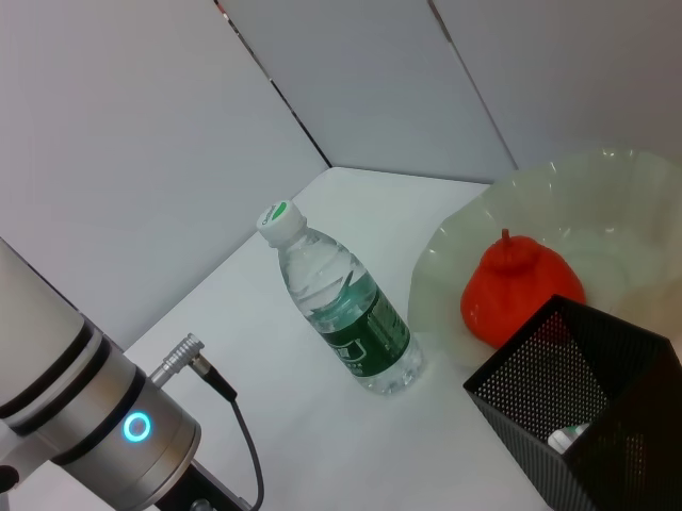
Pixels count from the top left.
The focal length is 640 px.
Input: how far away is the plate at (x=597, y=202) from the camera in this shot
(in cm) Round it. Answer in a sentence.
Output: Seen from the camera, the plate at (x=597, y=202) lies at a depth of 52cm.
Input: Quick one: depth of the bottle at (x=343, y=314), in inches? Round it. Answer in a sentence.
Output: The camera sees the bottle at (x=343, y=314) at a depth of 19in.
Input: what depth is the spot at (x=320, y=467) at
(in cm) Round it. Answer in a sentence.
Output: The camera is separated from the spot at (x=320, y=467) by 50cm.
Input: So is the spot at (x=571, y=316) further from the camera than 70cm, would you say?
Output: nope
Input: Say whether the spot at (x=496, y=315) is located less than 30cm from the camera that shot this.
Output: nope
